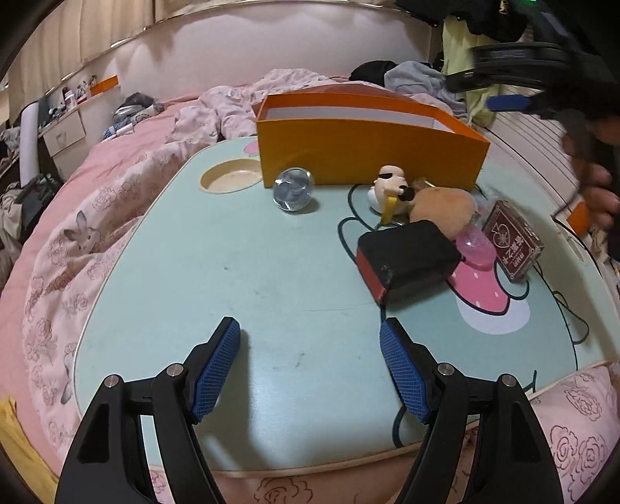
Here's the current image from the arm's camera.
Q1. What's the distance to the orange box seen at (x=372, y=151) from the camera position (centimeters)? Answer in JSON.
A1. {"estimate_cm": 18.6}

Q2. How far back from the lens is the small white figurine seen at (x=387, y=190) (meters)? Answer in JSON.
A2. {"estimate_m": 0.164}

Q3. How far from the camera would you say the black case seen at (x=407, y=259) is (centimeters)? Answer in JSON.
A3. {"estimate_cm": 12.1}

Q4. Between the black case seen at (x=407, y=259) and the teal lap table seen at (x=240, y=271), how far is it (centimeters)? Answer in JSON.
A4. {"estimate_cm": 10.3}

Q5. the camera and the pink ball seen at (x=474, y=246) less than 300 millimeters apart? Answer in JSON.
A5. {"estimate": true}

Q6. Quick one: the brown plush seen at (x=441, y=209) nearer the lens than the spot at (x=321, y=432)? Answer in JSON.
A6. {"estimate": false}

